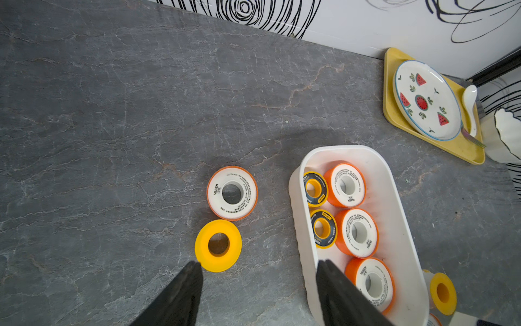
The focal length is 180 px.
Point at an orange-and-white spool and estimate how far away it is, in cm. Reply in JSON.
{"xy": [234, 175], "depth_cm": 26.1}
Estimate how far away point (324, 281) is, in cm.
8.4
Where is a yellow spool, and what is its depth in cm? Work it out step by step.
Location: (216, 263)
Edge pixels: (194, 245), (241, 245)
Span in pixels = 241 - 194 = 47 px
True span ≈ 5.8 cm
Distance from the camera = focal length × true span / span in pixels = 180 × 5.8 / 47 = 22.2 cm
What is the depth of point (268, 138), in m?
0.318
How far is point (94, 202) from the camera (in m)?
0.227
